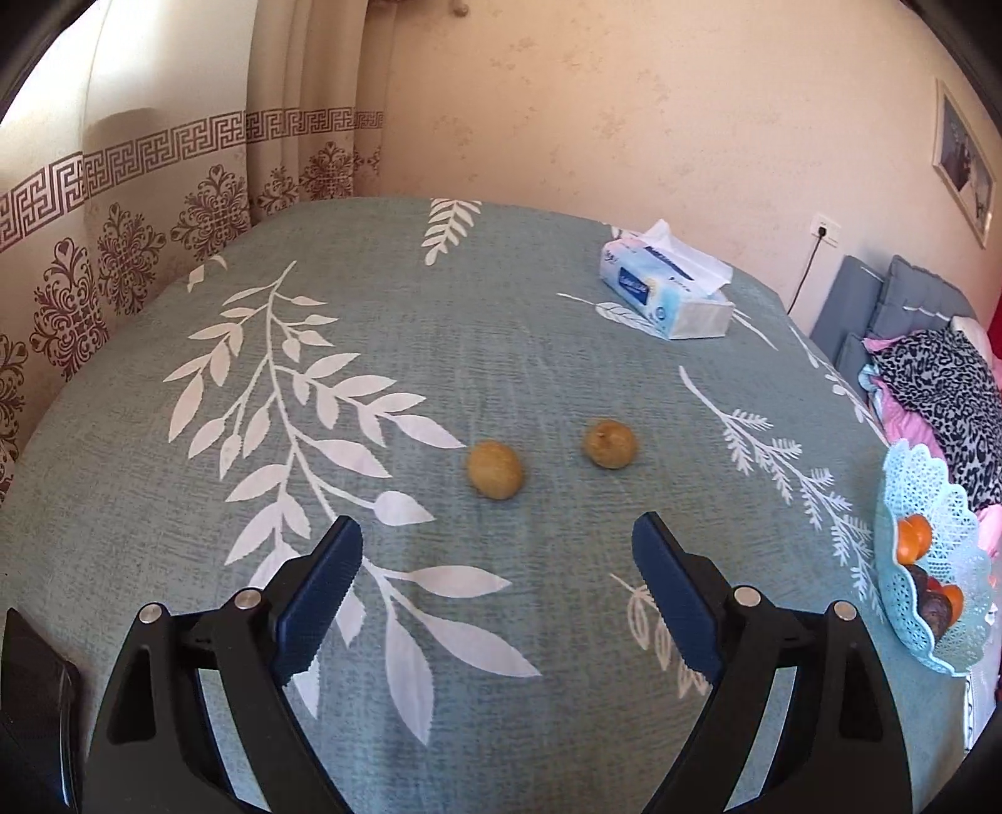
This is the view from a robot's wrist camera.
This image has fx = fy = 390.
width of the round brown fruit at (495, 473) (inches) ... 1.0
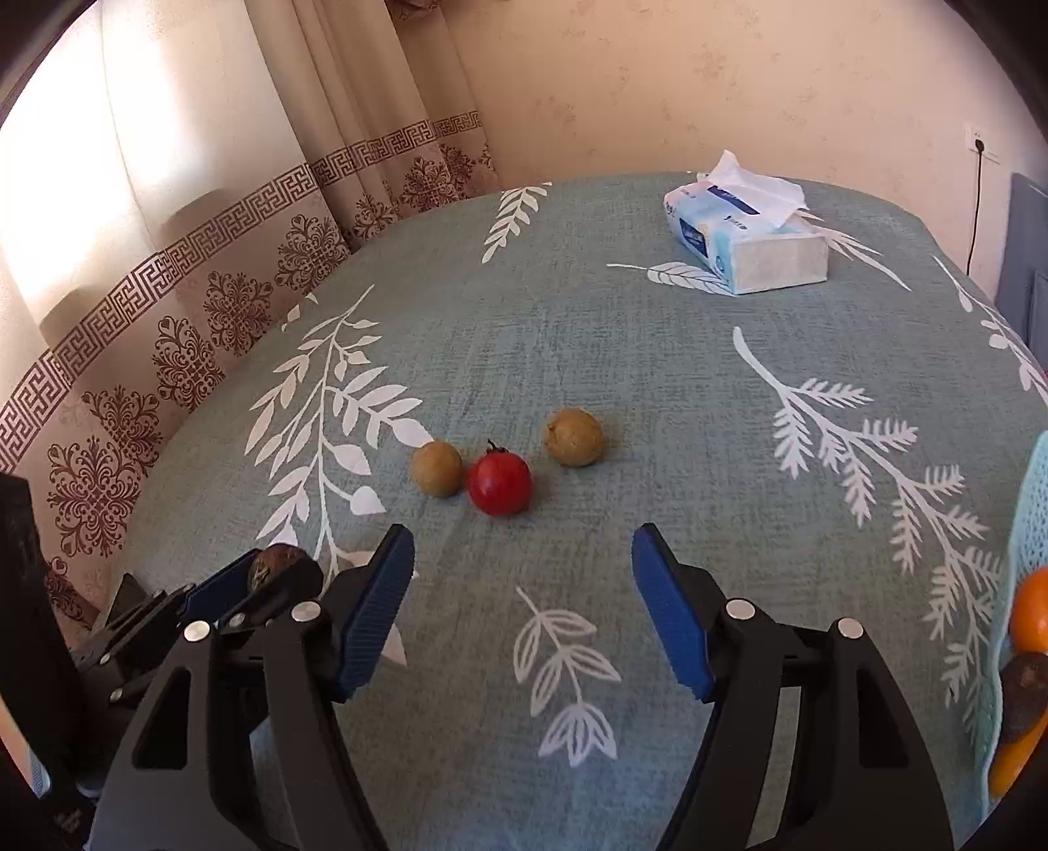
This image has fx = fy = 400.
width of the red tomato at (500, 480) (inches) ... 1.1
